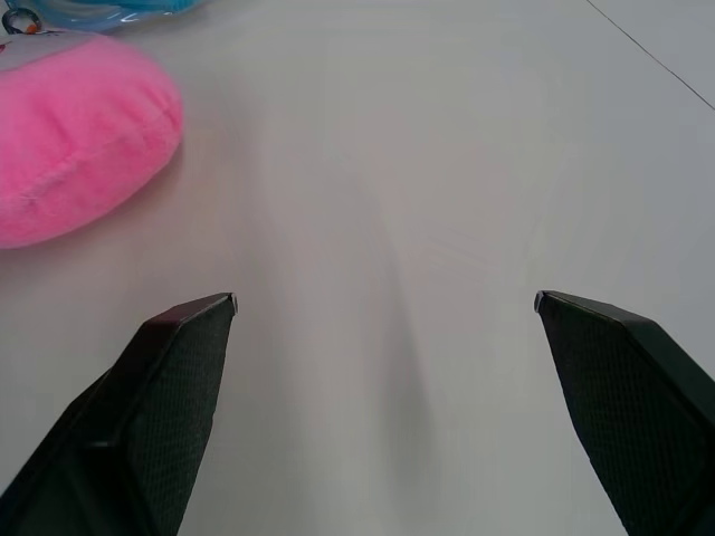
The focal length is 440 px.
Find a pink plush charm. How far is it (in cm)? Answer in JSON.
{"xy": [91, 117], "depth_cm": 14.1}
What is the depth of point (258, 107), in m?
0.21
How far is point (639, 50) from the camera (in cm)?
27.0
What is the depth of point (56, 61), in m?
0.14
